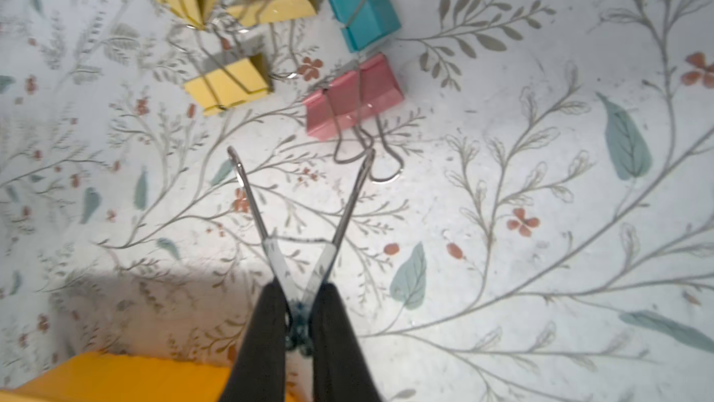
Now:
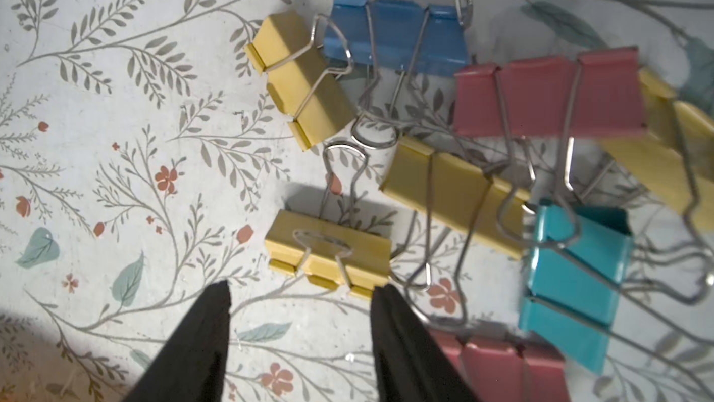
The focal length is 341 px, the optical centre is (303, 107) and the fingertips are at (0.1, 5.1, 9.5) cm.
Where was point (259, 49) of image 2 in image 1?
out of view
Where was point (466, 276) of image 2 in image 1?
[315, 47]
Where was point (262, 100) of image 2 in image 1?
[173, 22]
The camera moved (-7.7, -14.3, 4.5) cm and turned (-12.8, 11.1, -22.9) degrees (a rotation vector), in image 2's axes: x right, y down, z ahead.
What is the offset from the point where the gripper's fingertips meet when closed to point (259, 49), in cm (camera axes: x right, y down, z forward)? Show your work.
Match in image 1: out of view, so can't triangulate
Estimated depth ≈ 14.5 cm
Right of the camera ≈ -1.8 cm
Down from the camera ≈ -2.3 cm
Offset = (right, down, depth) - fingertips = (-1.8, -2.3, 14.5) - (0.1, 5.1, 9.5) = (-1.9, -7.4, 5.0) cm
Would closing now pinch that exact spot? no
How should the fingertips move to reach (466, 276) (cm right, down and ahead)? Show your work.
Match in image 1: (315, 47)
Lens distortion: small
Without the rotation = (315, 47) rotated by (12.8, -11.1, 22.9) degrees = (289, -38)
Parallax in y = -38 - 276 = -314 px
Pixels from centre = -38 - 107 = -145 px
Depth = (focal length * move down - pixels from centre * move ahead) / parallax = (341 * (-14.3) - (-145) * 4.5) / (-314) = (-4876.3 - (-652.5)) / (-314) = -4223.8 / (-314) = 13.5 cm
Right of the camera ≈ 6.5 cm
Down from the camera ≈ 6.3 cm
Offset = (right, down, depth) - fingertips = (6.5, 6.3, 13.5) - (0.1, 5.1, 9.5) = (6.4, 1.2, 4.0) cm
Would closing now pinch that exact spot? no
